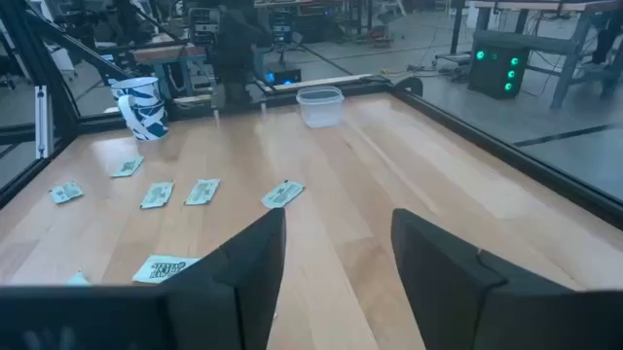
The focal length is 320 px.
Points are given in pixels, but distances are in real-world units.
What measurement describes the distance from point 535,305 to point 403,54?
15.402ft

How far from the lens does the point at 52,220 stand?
0.407 meters

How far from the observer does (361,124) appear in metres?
0.614

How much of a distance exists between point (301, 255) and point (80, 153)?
20.69 inches

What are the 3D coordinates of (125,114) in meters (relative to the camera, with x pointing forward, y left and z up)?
(0.587, 0.348, 0.114)

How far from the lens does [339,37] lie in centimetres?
465.0

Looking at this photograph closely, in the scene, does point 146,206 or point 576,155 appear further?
point 576,155

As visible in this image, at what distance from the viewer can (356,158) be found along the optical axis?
1.622 ft

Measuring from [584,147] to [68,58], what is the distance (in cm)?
281.1

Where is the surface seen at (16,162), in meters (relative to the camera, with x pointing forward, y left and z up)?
(0.564, 0.533, 0.022)

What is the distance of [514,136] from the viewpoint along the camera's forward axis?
7.652 feet

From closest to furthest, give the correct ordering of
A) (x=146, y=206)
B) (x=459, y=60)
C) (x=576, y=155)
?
(x=146, y=206) → (x=576, y=155) → (x=459, y=60)

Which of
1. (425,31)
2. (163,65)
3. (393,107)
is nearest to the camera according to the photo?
(393,107)

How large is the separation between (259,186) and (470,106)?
9.973ft

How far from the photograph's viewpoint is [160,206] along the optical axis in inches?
16.40

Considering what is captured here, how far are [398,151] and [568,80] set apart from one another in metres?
3.276

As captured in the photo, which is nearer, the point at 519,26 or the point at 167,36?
the point at 167,36

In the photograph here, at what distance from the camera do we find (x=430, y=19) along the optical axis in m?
4.380

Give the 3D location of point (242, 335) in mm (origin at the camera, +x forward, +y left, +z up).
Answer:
(61, 13, -32)

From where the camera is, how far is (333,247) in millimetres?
326

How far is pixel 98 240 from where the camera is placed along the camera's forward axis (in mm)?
365

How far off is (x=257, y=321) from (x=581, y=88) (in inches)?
164.55

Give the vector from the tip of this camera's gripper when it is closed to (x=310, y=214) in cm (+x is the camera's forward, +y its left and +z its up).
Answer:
(26.9, 1.0, -2.9)

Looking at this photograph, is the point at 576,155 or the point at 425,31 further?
the point at 425,31

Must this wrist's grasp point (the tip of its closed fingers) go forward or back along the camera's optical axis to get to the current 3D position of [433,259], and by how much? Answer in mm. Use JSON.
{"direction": "back", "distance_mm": 34}

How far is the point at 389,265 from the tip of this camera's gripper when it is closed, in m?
0.213

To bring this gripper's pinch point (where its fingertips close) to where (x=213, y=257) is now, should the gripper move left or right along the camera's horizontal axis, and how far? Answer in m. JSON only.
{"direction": "left", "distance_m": 0.032}
